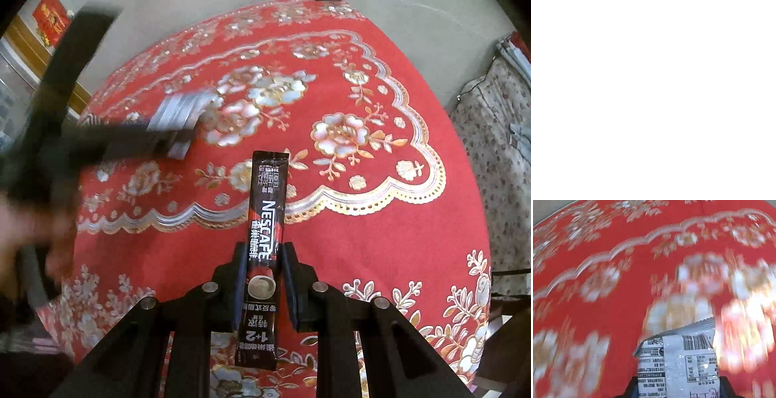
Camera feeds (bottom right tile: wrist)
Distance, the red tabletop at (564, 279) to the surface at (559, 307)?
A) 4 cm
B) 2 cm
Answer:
A
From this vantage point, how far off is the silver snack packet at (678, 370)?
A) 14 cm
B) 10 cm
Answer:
B
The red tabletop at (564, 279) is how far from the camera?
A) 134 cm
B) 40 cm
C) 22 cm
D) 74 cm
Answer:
C
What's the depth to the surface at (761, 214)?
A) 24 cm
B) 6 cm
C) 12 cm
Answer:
A
